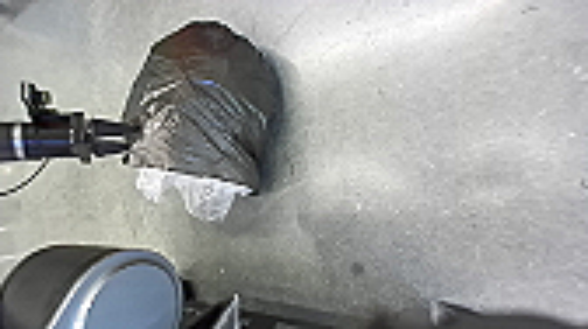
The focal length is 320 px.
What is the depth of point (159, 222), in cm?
85.3
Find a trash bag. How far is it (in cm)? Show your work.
Location: (204, 103)
Edge pixels: (133, 89), (266, 121)
Apparent span = sqrt((266 - 133)^2 + (121 - 89)^2) = 137 px
Real span: about 22.9 cm
Distance from the camera = focal length * real span / apparent span = 320 * 22.9 / 137 = 53.5 cm
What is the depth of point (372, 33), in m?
0.544
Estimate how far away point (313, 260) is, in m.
0.601
